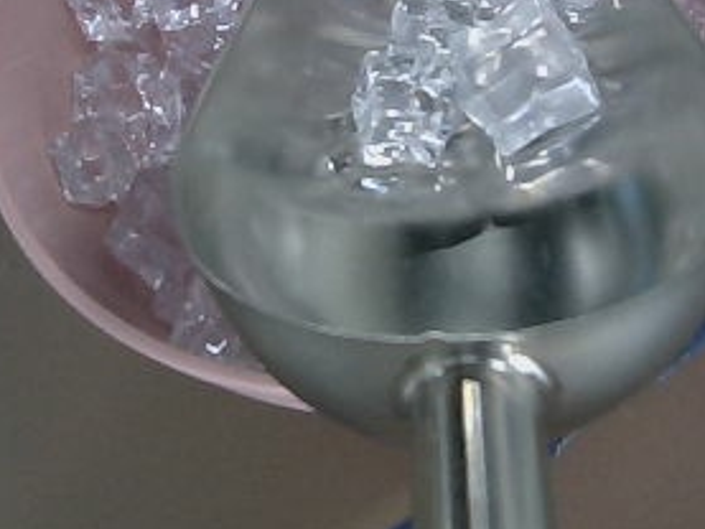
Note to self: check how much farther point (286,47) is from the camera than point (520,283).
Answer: 5.6 cm
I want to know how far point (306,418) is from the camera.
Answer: 33.1 cm
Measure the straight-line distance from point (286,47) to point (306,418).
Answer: 14.1 cm
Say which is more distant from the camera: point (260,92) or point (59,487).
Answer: point (59,487)
